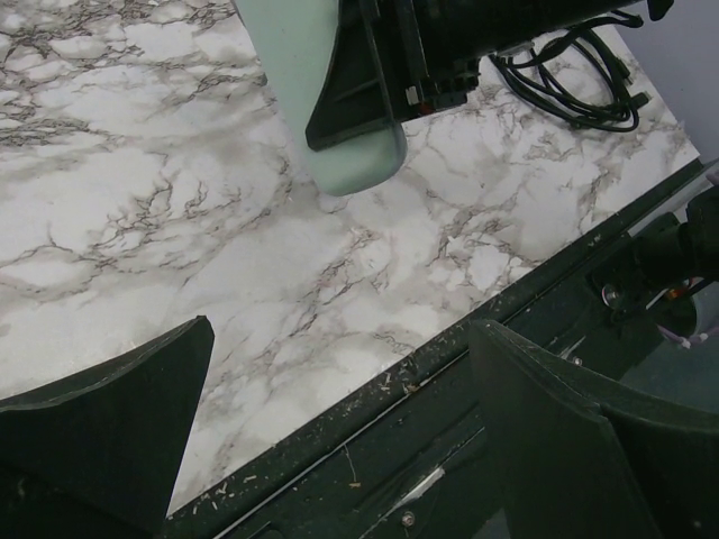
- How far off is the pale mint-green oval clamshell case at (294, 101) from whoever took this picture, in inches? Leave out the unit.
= 12.0
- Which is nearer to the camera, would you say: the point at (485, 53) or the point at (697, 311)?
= point at (485, 53)
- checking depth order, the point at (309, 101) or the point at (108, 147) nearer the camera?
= point at (309, 101)
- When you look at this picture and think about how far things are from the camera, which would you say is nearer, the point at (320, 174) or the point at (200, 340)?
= point at (200, 340)
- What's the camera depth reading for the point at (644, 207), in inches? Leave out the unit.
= 22.8
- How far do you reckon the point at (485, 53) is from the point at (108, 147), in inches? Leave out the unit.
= 11.7
